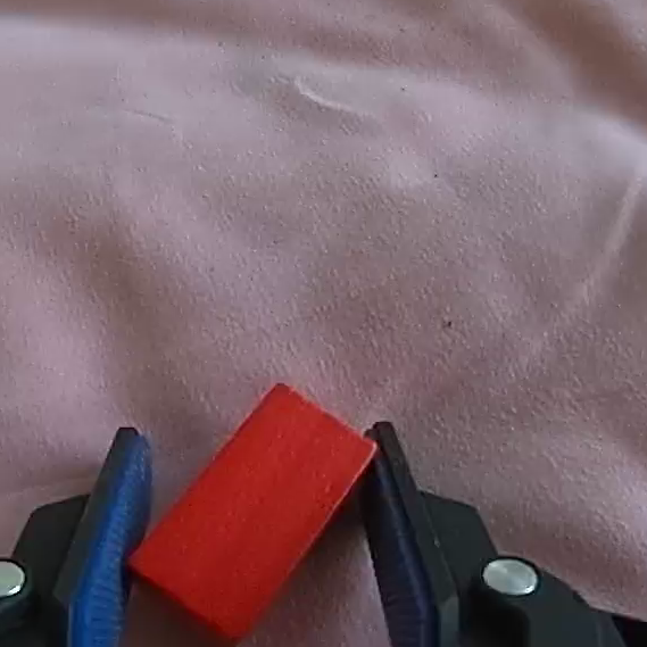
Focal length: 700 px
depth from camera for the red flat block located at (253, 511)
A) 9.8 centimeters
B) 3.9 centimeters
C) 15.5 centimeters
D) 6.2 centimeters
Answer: A)
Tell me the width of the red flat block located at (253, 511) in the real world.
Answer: 2.0 centimeters
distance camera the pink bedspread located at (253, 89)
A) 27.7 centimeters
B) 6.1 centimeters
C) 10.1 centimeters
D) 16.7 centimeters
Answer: D)
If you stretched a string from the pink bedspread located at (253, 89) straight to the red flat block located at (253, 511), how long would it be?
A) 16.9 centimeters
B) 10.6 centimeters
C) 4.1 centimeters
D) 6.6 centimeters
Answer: B)
